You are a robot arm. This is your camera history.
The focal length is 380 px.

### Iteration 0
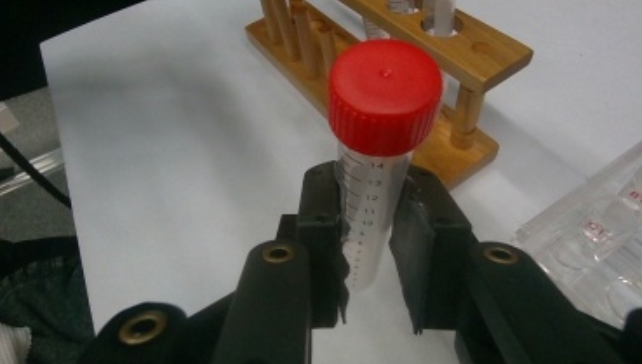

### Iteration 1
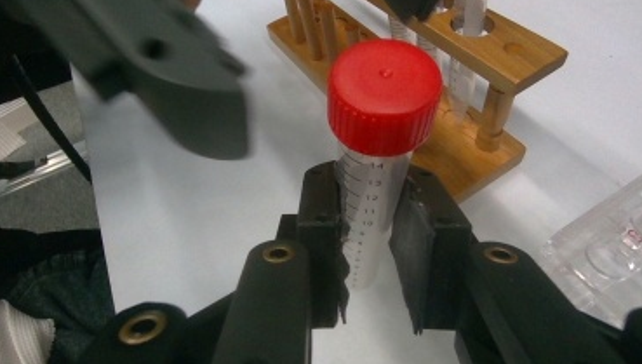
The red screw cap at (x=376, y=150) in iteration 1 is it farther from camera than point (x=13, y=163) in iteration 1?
No.

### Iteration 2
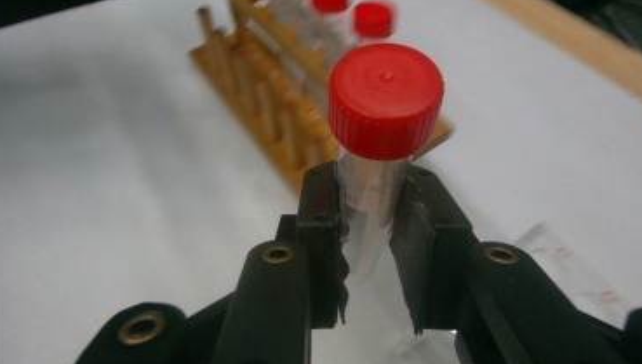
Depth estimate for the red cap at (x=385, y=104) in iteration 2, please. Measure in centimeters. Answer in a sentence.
The red cap at (x=385, y=104) in iteration 2 lies at roughly 5.2 centimetres from the camera.
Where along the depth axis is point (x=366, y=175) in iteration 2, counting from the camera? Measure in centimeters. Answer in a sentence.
Seen from the camera, point (x=366, y=175) in iteration 2 lies at a depth of 7.2 centimetres.
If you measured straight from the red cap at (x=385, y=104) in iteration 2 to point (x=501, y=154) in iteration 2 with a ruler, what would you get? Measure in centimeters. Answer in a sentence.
Between the red cap at (x=385, y=104) in iteration 2 and point (x=501, y=154) in iteration 2, the distance is 27.6 centimetres.
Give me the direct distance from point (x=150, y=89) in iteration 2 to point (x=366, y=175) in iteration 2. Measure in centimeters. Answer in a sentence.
The estimated distance from point (x=366, y=175) in iteration 2 to point (x=150, y=89) in iteration 2 is 32.1 centimetres.
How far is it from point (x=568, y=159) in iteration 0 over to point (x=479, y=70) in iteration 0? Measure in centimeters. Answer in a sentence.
Measured in 3D, the distance from point (x=568, y=159) in iteration 0 to point (x=479, y=70) in iteration 0 is 11.5 centimetres.
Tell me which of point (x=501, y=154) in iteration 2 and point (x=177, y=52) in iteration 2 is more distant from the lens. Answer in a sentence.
Comparing how far point (x=501, y=154) in iteration 2 and point (x=177, y=52) in iteration 2 are from the camera, the farther is point (x=177, y=52) in iteration 2.
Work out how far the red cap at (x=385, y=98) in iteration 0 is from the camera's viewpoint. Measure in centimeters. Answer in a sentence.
The red cap at (x=385, y=98) in iteration 0 sits 5.2 centimetres from the camera.
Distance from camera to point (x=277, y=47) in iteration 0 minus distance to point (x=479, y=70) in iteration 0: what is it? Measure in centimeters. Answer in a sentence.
The depth of point (x=277, y=47) in iteration 0 exceeds that of point (x=479, y=70) in iteration 0 by 14.8 centimetres.
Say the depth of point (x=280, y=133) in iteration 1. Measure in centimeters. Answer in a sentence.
Point (x=280, y=133) in iteration 1 appears at a camera distance of 29.0 centimetres.
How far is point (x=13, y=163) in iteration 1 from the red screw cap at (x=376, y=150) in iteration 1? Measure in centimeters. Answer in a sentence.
As the crow flies, point (x=13, y=163) in iteration 1 to the red screw cap at (x=376, y=150) in iteration 1 is 157.8 centimetres.
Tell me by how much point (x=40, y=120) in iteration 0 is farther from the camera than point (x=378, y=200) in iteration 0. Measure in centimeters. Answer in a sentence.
The difference in camera distance, point (x=40, y=120) in iteration 0 minus point (x=378, y=200) in iteration 0, is 132.2 centimetres.
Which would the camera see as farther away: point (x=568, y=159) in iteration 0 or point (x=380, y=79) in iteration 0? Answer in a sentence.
In terms of distance to the camera, between point (x=568, y=159) in iteration 0 and point (x=380, y=79) in iteration 0 the larger belongs to point (x=568, y=159) in iteration 0.
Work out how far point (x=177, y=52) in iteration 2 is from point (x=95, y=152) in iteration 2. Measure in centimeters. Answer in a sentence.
The distance of point (x=177, y=52) in iteration 2 from point (x=95, y=152) in iteration 2 is about 12.9 centimetres.
